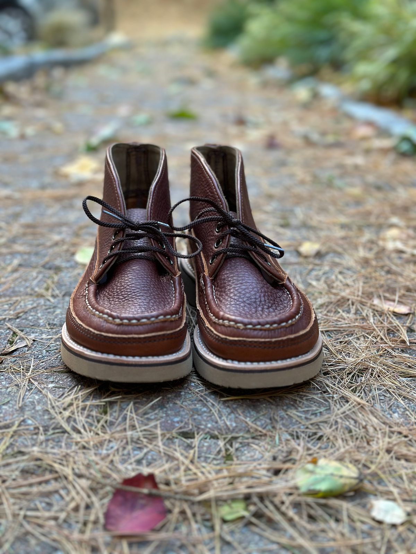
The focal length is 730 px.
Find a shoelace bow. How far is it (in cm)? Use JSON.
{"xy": [138, 235], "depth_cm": 67.7}
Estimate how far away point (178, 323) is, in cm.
63.1
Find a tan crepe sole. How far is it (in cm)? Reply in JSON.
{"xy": [126, 363], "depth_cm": 61.3}
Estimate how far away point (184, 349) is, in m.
0.64
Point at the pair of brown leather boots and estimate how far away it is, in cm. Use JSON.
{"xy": [209, 277], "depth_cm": 68.0}
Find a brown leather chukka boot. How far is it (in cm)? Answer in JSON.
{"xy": [242, 286], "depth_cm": 65.4}
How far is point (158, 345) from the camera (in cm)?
61.7
